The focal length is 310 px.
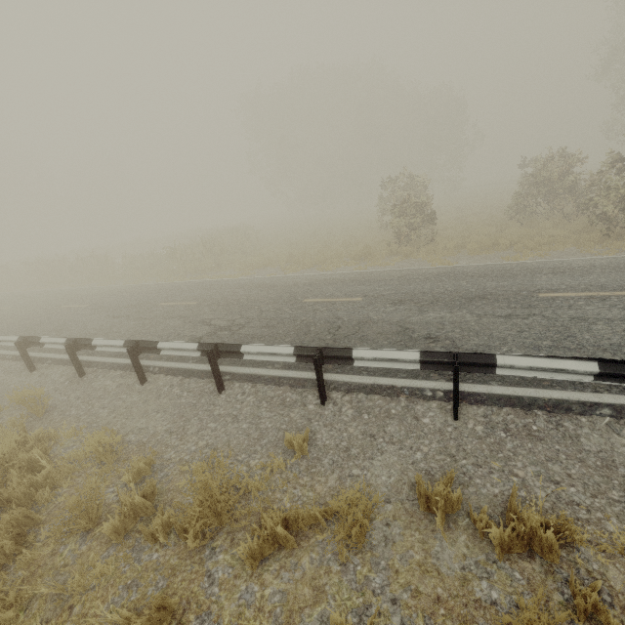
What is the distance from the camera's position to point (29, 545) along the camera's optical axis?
11.7 ft

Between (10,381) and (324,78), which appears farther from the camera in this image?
(324,78)

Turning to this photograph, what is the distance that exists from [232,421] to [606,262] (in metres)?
10.6

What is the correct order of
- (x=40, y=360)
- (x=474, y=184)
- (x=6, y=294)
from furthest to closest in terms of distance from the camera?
(x=474, y=184)
(x=6, y=294)
(x=40, y=360)

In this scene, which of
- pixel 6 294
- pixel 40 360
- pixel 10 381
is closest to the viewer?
pixel 10 381

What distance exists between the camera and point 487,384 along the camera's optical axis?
466cm

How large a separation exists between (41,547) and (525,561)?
499 cm

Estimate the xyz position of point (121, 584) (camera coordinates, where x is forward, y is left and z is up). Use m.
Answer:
(3.04, 1.85, -2.64)

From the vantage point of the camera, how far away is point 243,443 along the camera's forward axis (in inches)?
178

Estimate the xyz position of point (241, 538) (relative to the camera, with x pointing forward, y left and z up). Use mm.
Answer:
(3236, 733, -2341)

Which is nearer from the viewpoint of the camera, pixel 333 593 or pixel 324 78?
pixel 333 593

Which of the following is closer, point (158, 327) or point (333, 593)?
point (333, 593)

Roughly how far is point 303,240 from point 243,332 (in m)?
15.0

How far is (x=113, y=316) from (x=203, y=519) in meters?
9.97

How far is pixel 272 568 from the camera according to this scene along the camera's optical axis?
2926mm

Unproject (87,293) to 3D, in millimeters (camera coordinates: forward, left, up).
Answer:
(16000, 11525, 975)

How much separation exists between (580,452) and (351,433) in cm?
264

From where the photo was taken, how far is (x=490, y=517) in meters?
3.05

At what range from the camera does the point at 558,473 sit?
3.37 meters

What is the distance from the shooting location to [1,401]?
6.88m

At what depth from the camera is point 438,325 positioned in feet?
21.3
